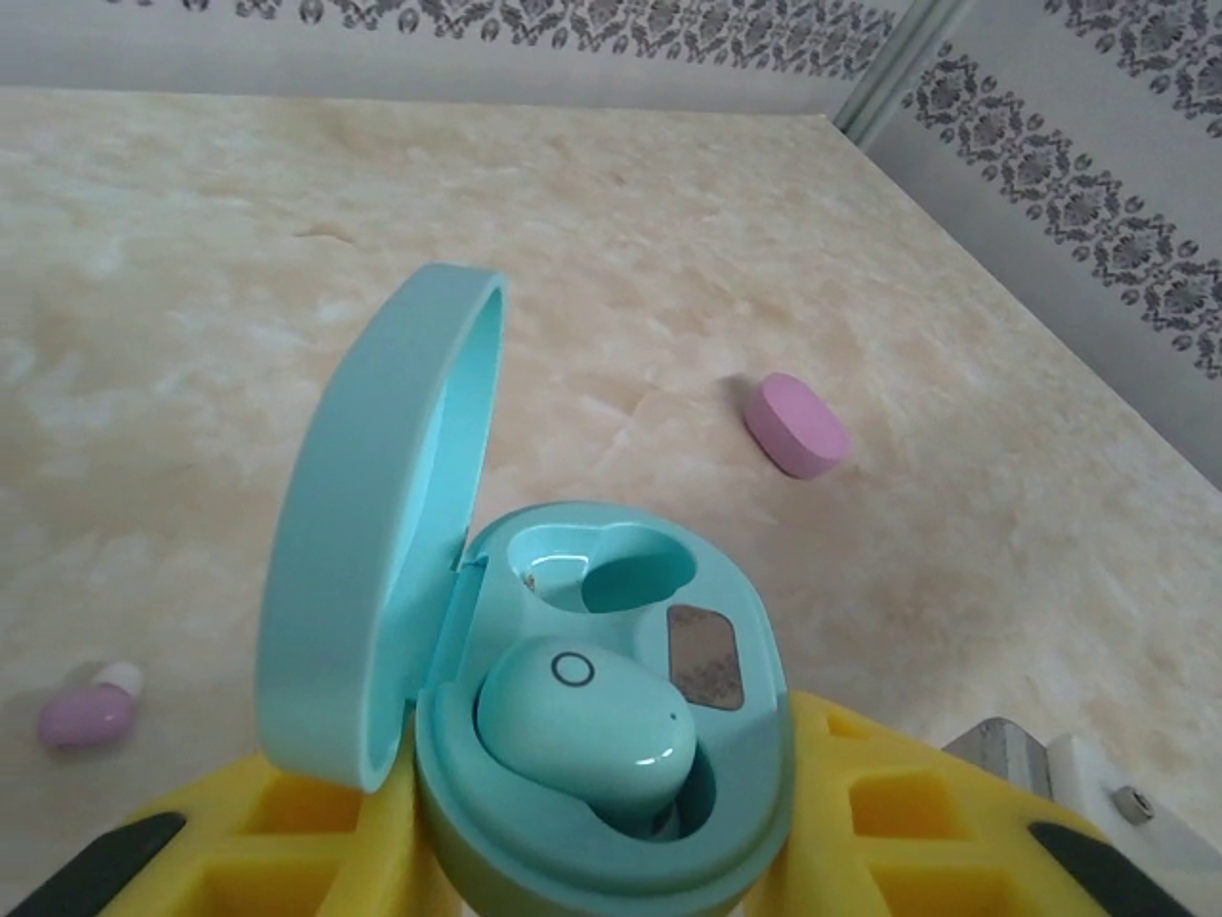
Question: The charging case near (x=384, y=518) and the pink earbud near (x=86, y=709): which of them is farther from the lens?
Answer: For the charging case near (x=384, y=518) versus the pink earbud near (x=86, y=709), the deeper object is the pink earbud.

Question: how wide is the pink case near (x=797, y=426), more than 120 mm?
Answer: No.

Question: Of the empty well near (x=611, y=570) and the pink case near (x=797, y=426), which is a longer way from the camera?
Answer: Between the empty well near (x=611, y=570) and the pink case near (x=797, y=426), the object deeper in the scene is the pink case.

